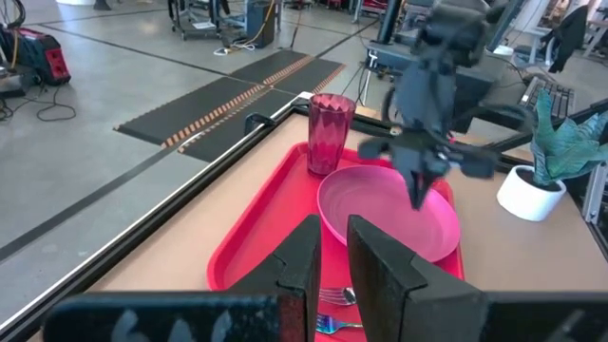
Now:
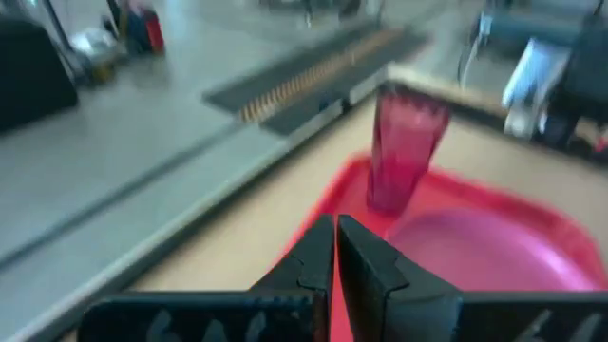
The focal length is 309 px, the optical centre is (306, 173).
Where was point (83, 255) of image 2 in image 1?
out of view
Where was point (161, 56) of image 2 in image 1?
[66, 86]
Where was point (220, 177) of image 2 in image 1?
[148, 206]
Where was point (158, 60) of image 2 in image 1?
[63, 90]
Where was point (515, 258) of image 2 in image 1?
[396, 221]
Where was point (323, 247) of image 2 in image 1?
on the gripper
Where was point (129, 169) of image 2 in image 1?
[38, 209]
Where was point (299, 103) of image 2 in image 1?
[223, 127]
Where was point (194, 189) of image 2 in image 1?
[119, 221]
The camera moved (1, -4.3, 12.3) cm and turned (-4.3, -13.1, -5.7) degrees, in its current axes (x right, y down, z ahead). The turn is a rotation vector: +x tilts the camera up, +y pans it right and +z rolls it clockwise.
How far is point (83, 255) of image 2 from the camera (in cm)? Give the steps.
Same point in image 1: out of view, so can't triangulate
Depth ≈ 140.0 cm
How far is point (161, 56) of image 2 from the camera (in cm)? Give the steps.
Same point in image 1: (66, 86)
Lens distortion: small
Without the rotation = (66, 86) rotated by (4.3, 13.1, 5.7) degrees = (169, 56)
Parallax in x = 169 − 161 = 8 px, too small to triangulate
Depth ≈ 310.3 cm
